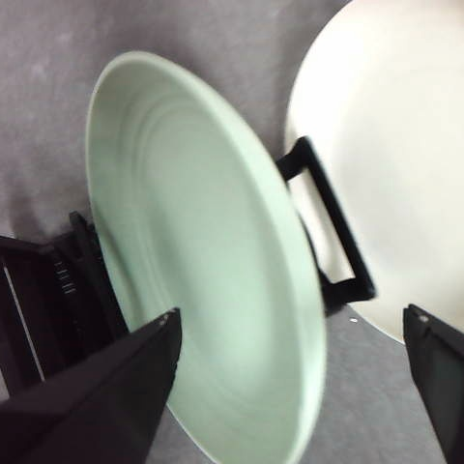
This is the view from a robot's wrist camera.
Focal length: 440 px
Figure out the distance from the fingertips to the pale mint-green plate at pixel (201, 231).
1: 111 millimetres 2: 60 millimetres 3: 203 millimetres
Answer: 1
